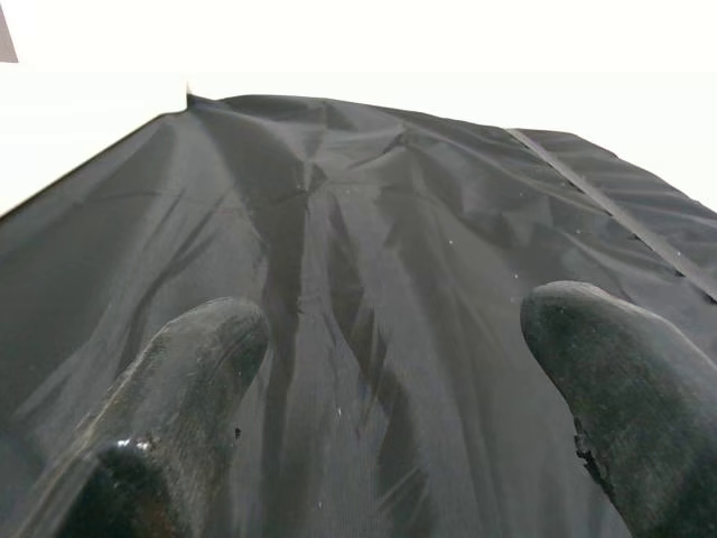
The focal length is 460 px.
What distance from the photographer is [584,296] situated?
8.4cm

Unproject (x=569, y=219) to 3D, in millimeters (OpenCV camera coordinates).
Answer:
(166, -34, 354)

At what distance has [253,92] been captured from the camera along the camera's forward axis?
0.56m

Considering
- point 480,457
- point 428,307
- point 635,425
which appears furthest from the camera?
point 428,307

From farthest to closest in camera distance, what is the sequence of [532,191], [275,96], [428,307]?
[275,96] > [532,191] > [428,307]

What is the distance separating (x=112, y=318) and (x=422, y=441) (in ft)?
0.46

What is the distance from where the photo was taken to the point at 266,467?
0.15m

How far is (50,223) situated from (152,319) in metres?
0.11

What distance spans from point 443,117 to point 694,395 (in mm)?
560

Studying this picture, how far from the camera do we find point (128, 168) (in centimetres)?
34.2

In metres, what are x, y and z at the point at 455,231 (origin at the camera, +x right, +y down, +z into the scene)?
(0.066, -0.021, 0.306)

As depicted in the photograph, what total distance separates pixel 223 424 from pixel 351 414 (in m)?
0.10

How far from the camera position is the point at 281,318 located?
0.21 m

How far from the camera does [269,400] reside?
6.57 inches

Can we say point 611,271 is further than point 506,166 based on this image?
No

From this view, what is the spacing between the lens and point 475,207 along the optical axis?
0.35 meters

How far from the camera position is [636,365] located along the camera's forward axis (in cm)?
6.9

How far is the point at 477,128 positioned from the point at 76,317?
1.547 feet

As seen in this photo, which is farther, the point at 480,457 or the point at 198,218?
the point at 198,218

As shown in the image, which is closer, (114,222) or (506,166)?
(114,222)

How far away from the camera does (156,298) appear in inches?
8.34

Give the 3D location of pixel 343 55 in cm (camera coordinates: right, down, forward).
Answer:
(-1.8, -24.9, 54.4)

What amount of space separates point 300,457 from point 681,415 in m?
0.12
